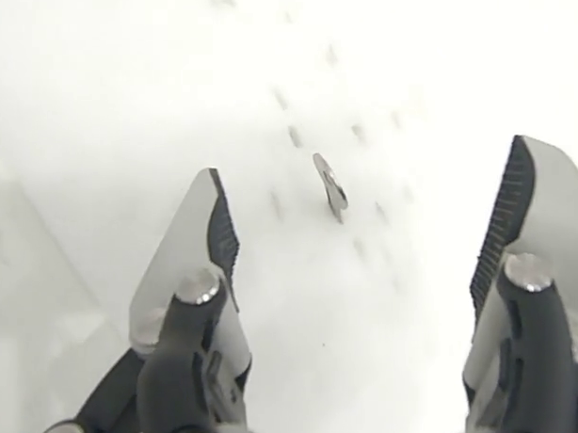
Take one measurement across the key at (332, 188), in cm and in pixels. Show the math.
Real size ≈ 2.3 cm
Edge pixels: (320, 155), (343, 216)
Size in pixels = √((343 - 320)² + (216 - 155)²) = 65 px
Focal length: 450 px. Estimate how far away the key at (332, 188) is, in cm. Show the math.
Distance from the camera = focal length × real size / size in pixels = 450 × 2.3 / 65 = 15.9 cm
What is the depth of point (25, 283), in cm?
11.6
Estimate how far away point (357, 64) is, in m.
0.163
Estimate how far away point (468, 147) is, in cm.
18.3
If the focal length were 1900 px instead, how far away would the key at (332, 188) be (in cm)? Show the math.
Distance from the camera = focal length × real size / size in pixels = 1900 × 2.3 / 65 = 67.2 cm
